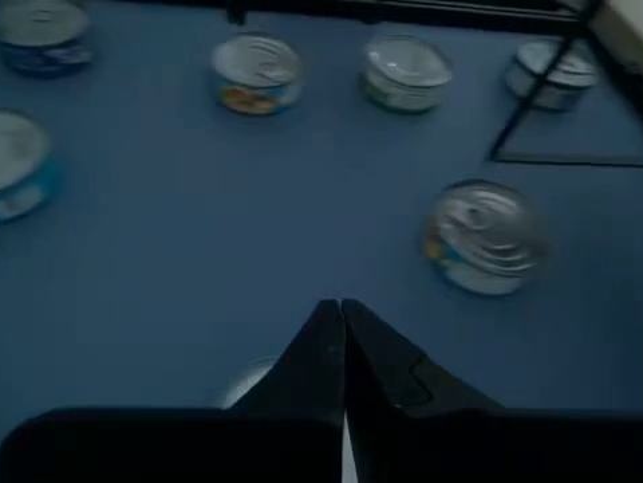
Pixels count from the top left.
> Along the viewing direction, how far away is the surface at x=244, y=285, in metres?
About 0.289 m
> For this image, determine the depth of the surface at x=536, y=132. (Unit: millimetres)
About 441 mm
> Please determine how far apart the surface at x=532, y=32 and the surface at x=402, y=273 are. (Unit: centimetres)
About 42.5 cm
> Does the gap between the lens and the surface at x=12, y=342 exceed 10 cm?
Yep
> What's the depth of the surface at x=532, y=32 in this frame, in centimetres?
About 55.8 cm
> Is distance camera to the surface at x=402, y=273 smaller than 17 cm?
Nope
